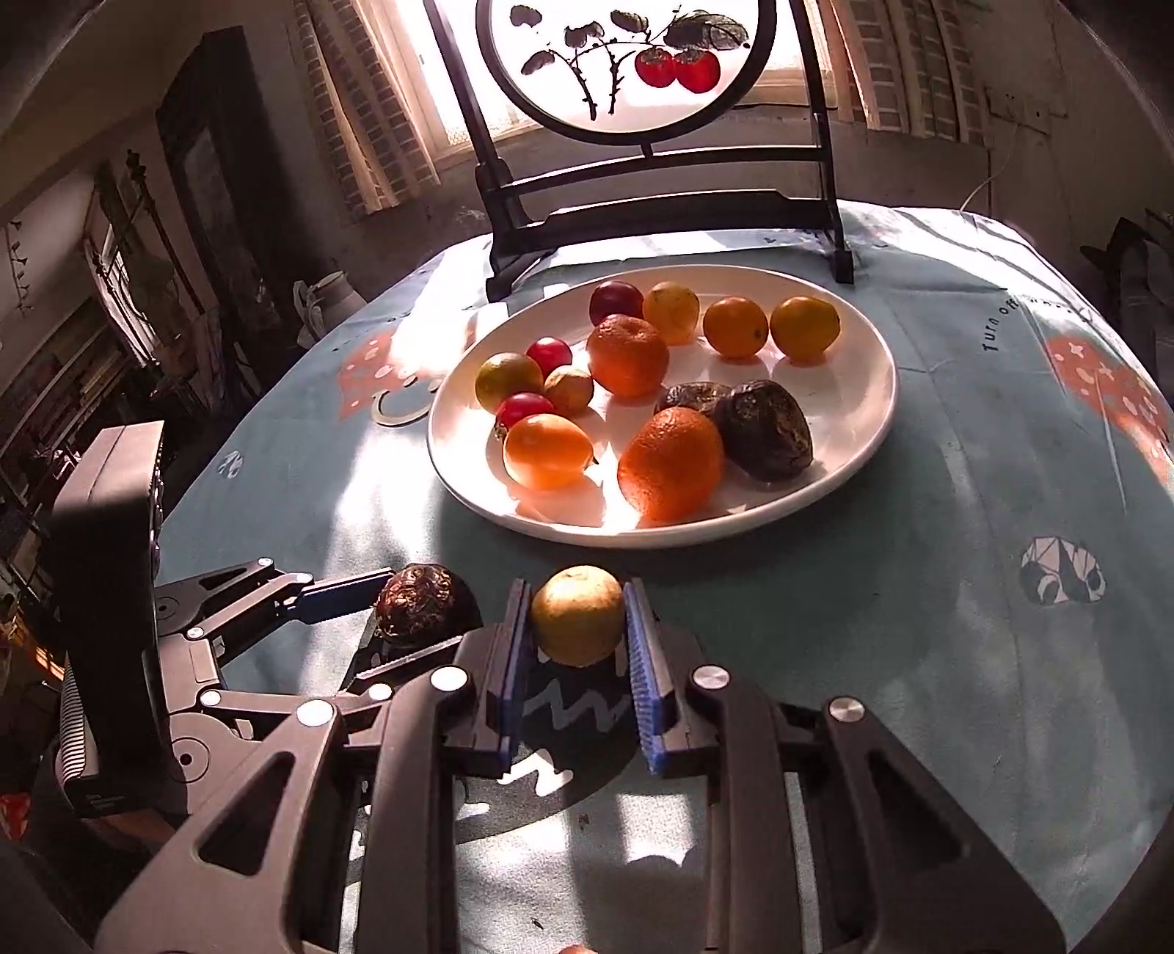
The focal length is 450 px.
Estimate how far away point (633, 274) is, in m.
0.324
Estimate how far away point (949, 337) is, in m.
0.215
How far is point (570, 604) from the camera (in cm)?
10.9
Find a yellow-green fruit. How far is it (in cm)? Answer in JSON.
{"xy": [578, 613], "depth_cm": 10.8}
